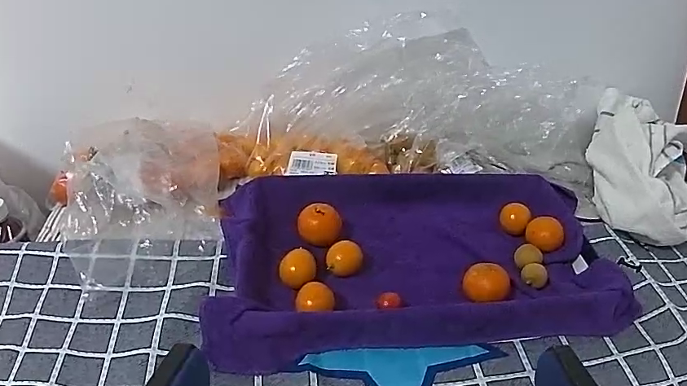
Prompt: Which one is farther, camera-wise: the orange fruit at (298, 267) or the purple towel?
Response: the purple towel

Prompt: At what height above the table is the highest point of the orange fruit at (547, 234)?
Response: 3.2 centimeters

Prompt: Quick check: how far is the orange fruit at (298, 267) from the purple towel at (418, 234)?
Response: 14.4 centimeters

